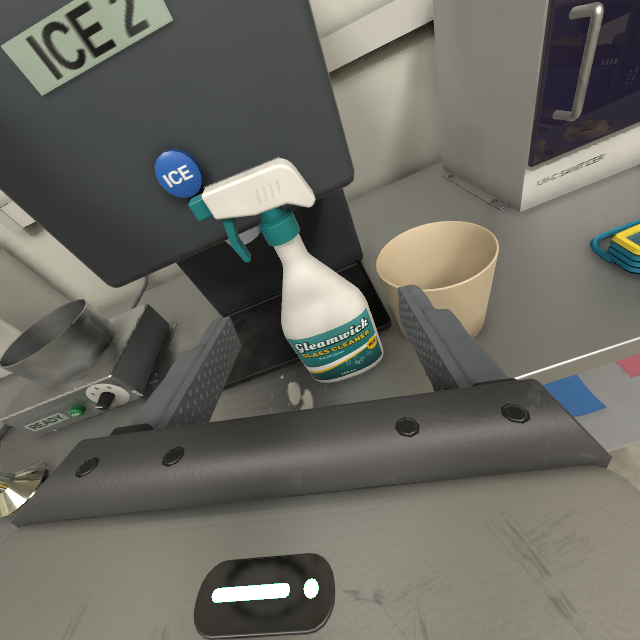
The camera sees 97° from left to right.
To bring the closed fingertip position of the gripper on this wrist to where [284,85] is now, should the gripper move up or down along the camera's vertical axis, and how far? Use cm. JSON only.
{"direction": "up", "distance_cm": 19.8}

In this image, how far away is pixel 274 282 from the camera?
55.4 centimetres

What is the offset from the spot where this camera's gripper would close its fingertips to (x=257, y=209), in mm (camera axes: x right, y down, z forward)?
(-49, -90, 81)

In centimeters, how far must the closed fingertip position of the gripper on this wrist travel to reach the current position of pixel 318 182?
20.1

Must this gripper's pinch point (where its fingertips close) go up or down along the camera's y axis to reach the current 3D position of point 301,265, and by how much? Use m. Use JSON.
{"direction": "up", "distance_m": 0.051}

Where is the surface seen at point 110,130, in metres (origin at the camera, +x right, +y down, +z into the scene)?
(-0.180, -0.162, 0.242)

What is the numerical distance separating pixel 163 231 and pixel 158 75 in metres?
0.13

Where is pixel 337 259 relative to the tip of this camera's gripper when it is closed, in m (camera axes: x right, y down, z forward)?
(0.036, -0.115, 0.388)

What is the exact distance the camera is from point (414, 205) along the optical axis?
24.81 inches

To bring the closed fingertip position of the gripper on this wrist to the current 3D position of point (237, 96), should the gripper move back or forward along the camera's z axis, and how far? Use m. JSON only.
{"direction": "forward", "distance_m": 0.087}

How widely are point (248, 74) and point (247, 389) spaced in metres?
0.37

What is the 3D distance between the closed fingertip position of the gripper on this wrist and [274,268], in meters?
0.40

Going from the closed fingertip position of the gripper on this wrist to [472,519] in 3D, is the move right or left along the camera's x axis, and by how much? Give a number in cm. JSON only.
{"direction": "right", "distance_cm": 2.5}

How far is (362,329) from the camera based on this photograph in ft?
1.07

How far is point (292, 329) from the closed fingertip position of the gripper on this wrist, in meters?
0.17

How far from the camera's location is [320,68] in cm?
23.8

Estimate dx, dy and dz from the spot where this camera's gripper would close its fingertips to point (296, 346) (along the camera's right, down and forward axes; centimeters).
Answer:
(-2.5, 3.2, 18.0)

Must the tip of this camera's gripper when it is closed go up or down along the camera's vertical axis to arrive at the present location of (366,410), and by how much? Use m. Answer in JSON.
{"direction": "down", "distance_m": 0.021}

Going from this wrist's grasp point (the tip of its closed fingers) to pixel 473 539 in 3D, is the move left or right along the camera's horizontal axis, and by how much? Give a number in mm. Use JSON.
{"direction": "right", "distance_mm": 24}

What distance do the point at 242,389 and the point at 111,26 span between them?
396 mm
